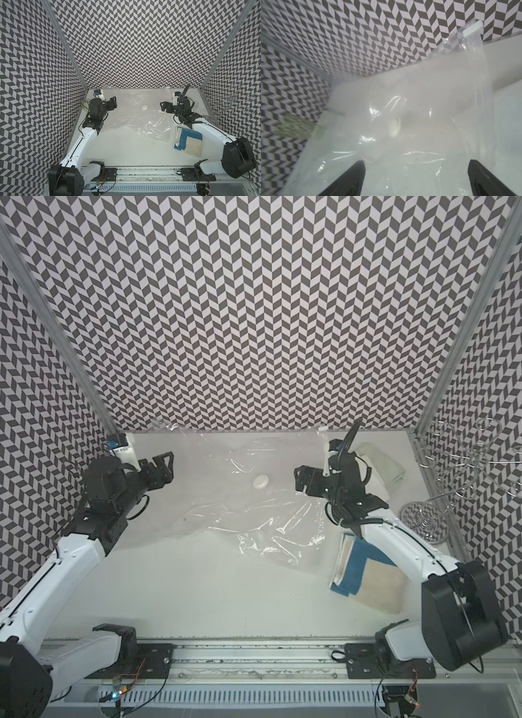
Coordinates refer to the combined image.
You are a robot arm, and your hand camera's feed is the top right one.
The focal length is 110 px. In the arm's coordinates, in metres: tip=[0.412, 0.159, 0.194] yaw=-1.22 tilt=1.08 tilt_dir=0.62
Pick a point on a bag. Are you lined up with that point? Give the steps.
Bag: at (415, 136)
Where the gripper would land, going straight down: (443, 168)
Offset right in the image ≈ -0.058 m
Offset up in the image ≈ 0.068 m
Image right, in the arm's axes = (cos(yaw), sin(yaw)) = (cos(-1.22), sin(-1.22)) = (0.344, -0.939)
Image up, in the arm's axes = (-sin(yaw), cos(yaw)) = (0.939, 0.344)
Move = offset right × image right + offset up × image up = -0.058 × (0.344, -0.939) + 0.068 × (0.939, 0.344) = (0.044, 0.078) m
New position = tip + move = (0.412, 0.159) + (0.044, 0.078) = (0.456, 0.237) m
Distance to move = √(0.044² + 0.078²) = 0.090 m
Lined up (within 0.02 m)? 0.090 ≥ 0.02, so no
